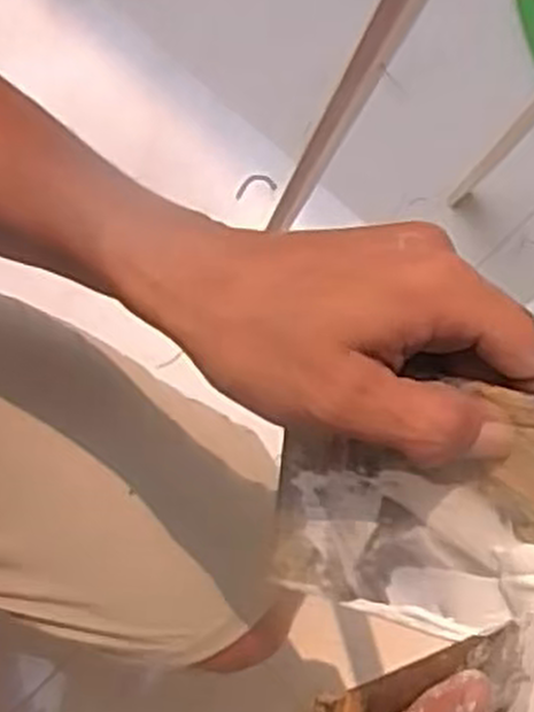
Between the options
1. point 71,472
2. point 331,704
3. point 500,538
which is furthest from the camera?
point 71,472

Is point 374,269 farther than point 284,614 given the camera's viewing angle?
No

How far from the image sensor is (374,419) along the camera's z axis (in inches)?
10.23

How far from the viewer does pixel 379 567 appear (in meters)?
0.315

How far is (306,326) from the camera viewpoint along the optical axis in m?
0.261

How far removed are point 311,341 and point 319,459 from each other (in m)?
0.067

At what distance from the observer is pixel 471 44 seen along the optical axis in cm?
89.4

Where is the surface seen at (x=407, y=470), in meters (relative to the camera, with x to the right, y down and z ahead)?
(0.046, 0.037, 0.302)

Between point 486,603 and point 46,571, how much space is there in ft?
0.814

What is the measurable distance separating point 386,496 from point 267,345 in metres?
0.076

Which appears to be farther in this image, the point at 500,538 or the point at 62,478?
the point at 62,478

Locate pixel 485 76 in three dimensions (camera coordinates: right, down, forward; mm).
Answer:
(221, -283, 903)

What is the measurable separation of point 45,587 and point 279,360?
0.264 metres

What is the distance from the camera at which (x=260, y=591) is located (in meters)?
0.454

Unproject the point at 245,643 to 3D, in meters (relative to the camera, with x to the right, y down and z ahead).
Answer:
(-0.010, 0.141, 0.460)

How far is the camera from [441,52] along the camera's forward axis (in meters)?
0.906

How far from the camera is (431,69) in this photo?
0.917 meters

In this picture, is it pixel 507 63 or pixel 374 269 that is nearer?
pixel 374 269

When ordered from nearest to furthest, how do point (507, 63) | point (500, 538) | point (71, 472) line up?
1. point (500, 538)
2. point (71, 472)
3. point (507, 63)

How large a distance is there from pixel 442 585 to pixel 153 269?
0.463 feet

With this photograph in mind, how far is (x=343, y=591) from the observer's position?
12.71 inches

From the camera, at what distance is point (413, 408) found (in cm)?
26.0

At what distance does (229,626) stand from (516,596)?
20.0cm
